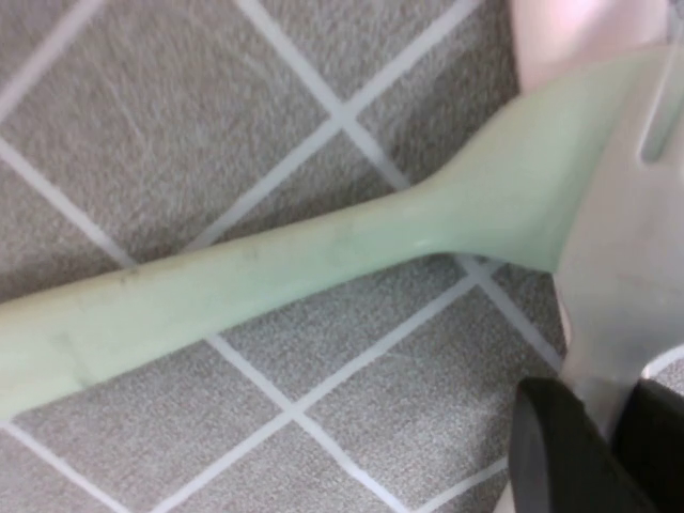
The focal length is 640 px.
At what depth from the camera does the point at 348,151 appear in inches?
4.07

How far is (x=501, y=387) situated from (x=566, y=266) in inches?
1.25

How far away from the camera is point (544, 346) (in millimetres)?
118

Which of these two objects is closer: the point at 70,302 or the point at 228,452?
the point at 70,302

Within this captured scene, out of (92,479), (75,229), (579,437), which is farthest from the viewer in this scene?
(92,479)

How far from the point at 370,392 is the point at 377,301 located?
0.019 metres

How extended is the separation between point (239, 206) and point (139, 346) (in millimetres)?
28

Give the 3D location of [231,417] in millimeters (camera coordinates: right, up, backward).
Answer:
(-21, -30, -126)

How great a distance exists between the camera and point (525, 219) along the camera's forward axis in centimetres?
9.8

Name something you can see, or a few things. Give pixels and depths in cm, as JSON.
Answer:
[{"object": "mint-green spoon", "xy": [268, 278], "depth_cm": 10.3}]

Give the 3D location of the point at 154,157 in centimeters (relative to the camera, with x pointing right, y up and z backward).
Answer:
(-3.0, 1.7, -10.5)

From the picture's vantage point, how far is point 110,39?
98 millimetres

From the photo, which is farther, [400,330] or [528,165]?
[400,330]

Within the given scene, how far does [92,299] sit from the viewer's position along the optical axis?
0.340 ft

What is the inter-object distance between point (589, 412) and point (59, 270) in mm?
93

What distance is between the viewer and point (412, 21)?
9.6cm

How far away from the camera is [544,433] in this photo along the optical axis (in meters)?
0.089

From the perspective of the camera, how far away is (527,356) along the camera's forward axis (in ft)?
0.389
